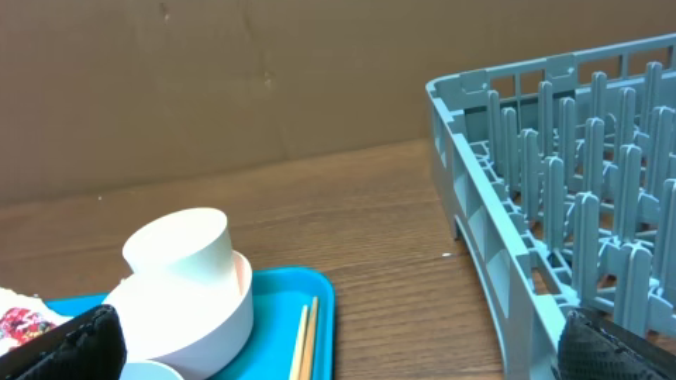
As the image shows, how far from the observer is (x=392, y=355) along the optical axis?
1.058ft

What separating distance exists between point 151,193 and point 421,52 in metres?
0.425

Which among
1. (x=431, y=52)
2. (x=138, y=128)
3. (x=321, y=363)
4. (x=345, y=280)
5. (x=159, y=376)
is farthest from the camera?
(x=138, y=128)

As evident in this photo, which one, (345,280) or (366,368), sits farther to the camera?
(345,280)

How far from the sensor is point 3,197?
72.6cm

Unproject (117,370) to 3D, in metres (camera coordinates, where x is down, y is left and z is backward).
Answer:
(0.037, 0.046, -0.096)

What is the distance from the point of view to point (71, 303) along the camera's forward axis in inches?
17.14

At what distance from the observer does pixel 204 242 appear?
0.329 meters

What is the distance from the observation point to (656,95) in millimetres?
430

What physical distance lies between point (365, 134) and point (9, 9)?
1.626 feet

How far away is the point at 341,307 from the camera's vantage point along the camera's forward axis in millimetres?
373

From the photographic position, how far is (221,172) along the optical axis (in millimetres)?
674

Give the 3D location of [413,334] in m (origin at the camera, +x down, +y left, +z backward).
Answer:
(0.104, -0.054, -0.335)

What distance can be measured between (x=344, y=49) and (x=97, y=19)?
0.322m

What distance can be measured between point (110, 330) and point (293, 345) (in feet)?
0.885

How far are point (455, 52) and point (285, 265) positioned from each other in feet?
1.122

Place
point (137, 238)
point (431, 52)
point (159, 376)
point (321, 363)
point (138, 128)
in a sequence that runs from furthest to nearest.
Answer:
point (138, 128)
point (431, 52)
point (137, 238)
point (321, 363)
point (159, 376)

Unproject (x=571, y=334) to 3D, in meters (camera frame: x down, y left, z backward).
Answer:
(0.029, -0.047, -0.093)

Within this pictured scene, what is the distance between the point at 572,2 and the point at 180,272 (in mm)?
527

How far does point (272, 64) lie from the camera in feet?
1.936

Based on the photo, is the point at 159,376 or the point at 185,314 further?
the point at 185,314

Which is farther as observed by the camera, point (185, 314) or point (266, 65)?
point (266, 65)

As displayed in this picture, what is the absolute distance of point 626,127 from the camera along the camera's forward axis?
1.318 feet
